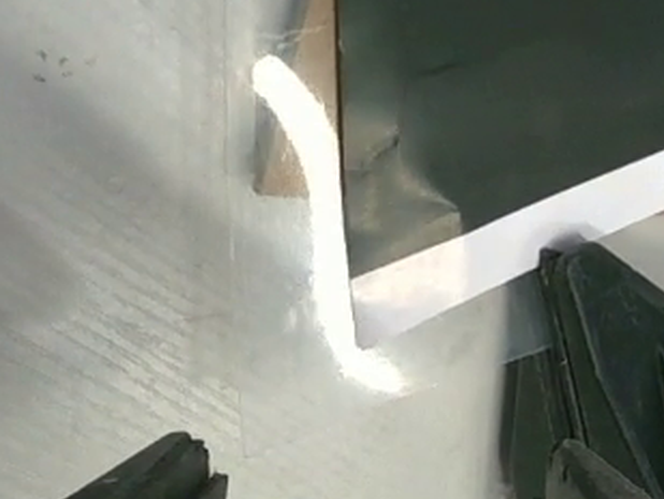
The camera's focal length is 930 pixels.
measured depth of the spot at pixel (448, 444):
9.3 inches
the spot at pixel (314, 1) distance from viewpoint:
6.0 inches
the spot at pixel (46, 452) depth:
6.6 inches
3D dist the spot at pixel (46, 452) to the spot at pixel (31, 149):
2.3 inches
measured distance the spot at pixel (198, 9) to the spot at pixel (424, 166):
2.3 inches
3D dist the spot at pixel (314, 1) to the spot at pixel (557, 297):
3.7 inches
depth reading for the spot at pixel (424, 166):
7.2 inches
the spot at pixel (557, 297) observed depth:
8.3 inches
